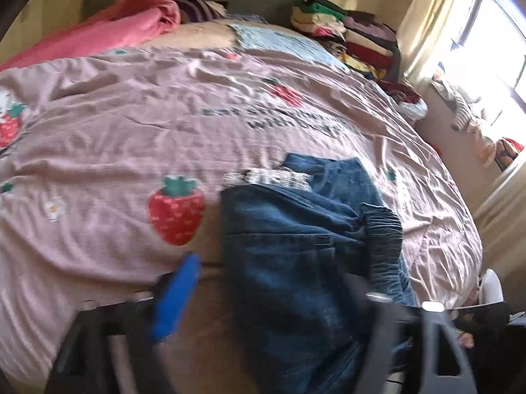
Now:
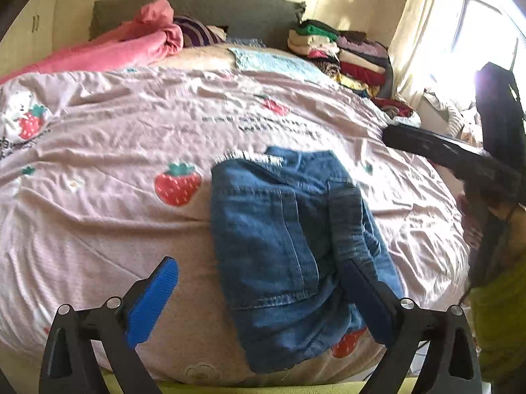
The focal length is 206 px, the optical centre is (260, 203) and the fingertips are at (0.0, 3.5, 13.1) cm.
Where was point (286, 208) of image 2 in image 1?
[320, 257]
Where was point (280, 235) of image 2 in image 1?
[312, 296]
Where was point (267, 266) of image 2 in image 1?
[293, 333]
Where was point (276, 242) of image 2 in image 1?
[307, 306]
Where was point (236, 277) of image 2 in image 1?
[257, 346]
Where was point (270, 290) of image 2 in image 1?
[296, 361]
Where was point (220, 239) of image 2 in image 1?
[239, 305]
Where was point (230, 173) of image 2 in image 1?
[247, 209]
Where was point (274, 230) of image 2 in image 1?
[305, 290]
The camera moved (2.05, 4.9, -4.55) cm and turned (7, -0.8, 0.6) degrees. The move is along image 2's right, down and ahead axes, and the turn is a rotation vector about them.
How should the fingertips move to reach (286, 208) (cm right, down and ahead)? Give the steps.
In image 1: (320, 257)
Lens distortion: small
With the camera's turn undone = (320, 257) rotated by (-7, 0.8, -0.6) degrees = (326, 285)
Shift in y = 285 - 208 = 77 px
Pixels from centre = 285 - 203 = 82 px
Depth = (focal length * move down - pixels from centre * move ahead) / shift = (206 * 4.9 - 82 * (-4.55)) / 77 = (1009.4 - (-373.1)) / 77 = 1382.5 / 77 = 18.0 cm
Right of the camera = (x - centre x) * depth / focal length = (286 - 260) * 18.0 / 206 = 2.3 cm
Down from the camera = (y - centre y) * depth / focal length = (208 - 203) * 18.0 / 206 = 0.4 cm
From the fingertips = (right, down, depth) - fingertips = (2.3, 0.4, 18.0) - (0.0, 3.5, 13.1) = (2.3, -3.1, 4.9) cm
Between the fingers? no
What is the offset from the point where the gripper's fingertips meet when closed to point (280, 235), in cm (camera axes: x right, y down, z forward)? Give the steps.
In image 1: (312, 296)
Lens distortion: too large to triangulate
Depth by eye ~ 15.9 cm
Right of the camera = (x - centre x) * depth / focal length = (280 - 260) * 15.9 / 206 = 1.5 cm
Down from the camera = (y - centre y) * depth / focal length = (235 - 203) * 15.9 / 206 = 2.5 cm
From the fingertips = (right, down, depth) - fingertips = (1.5, 2.5, 15.9) - (0.0, 3.5, 13.1) = (1.5, -1.0, 2.8) cm
Between the fingers? no
